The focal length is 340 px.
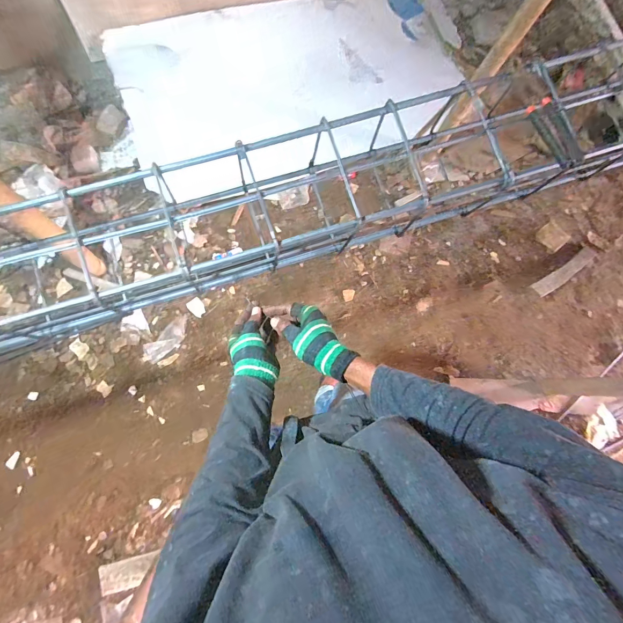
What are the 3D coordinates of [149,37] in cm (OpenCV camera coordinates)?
(-77.4, -130.7, 158.4)

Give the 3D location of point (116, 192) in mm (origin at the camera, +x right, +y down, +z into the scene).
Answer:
(-901, -545, 1534)

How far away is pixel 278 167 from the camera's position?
1.55 metres

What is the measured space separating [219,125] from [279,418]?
5.170 ft

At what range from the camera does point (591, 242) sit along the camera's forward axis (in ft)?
5.18

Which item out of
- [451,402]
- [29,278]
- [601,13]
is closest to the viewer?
[451,402]

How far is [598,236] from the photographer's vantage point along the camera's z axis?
1576 millimetres

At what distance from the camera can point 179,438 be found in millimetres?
1311

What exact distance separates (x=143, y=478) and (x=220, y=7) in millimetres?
2164

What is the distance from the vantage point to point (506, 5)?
5.663 ft

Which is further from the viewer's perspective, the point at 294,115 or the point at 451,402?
the point at 294,115

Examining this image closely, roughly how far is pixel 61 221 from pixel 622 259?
248.0 centimetres

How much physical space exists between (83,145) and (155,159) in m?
0.32

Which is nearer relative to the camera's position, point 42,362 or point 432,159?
point 42,362

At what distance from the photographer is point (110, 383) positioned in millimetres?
1364

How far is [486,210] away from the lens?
1590mm

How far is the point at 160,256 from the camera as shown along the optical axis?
1482 mm

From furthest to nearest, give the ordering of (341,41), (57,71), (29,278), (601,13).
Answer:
(341,41)
(57,71)
(29,278)
(601,13)

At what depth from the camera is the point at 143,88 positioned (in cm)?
159.2

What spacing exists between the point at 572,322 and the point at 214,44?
2.13 metres

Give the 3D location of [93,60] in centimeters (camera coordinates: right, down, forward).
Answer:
(-105.2, -120.7, 158.9)

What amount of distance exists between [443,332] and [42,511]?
166.8 cm

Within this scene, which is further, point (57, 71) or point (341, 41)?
point (341, 41)
